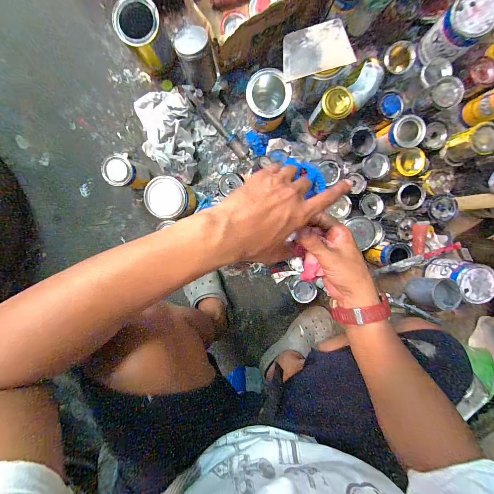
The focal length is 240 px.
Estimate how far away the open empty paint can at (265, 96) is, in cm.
61.9
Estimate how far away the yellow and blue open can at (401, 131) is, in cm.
61.7
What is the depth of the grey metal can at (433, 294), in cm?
65.9
